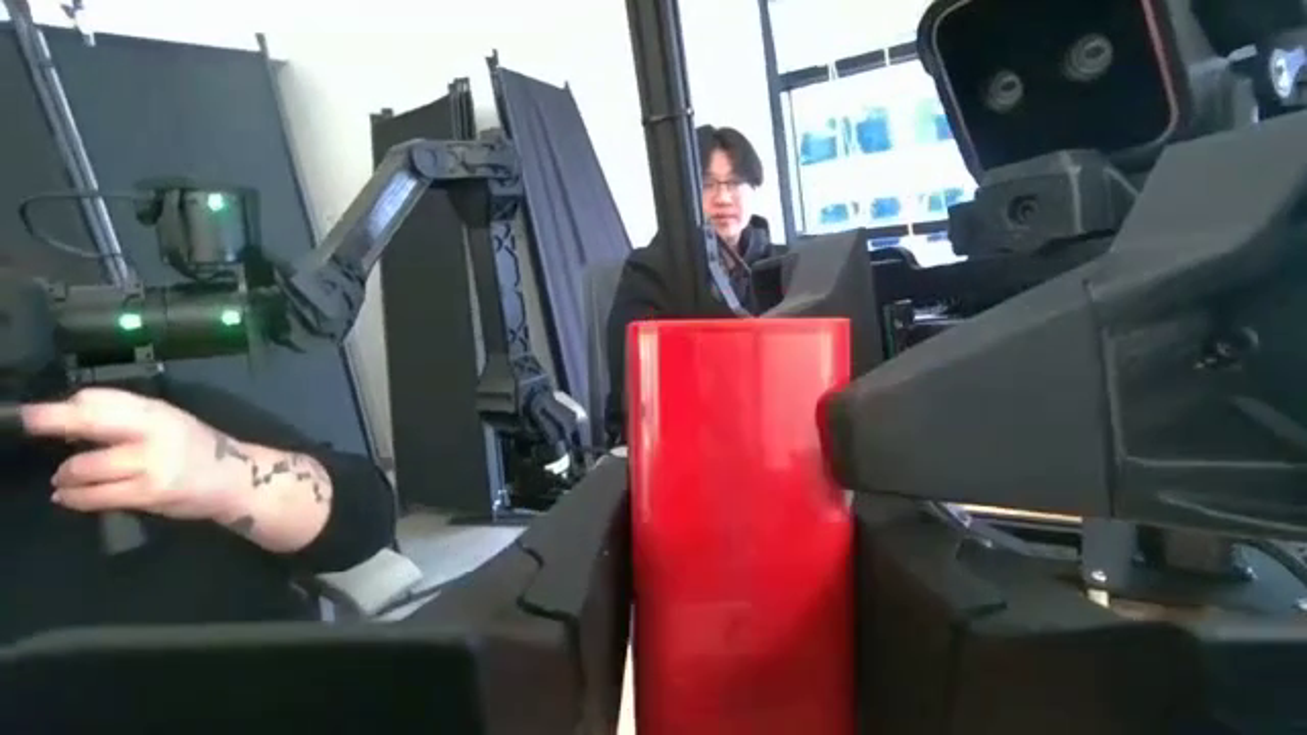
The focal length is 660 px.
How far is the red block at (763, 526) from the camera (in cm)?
7.9
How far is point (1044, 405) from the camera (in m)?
0.070
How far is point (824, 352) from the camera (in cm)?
8.0
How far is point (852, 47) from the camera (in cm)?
295.2
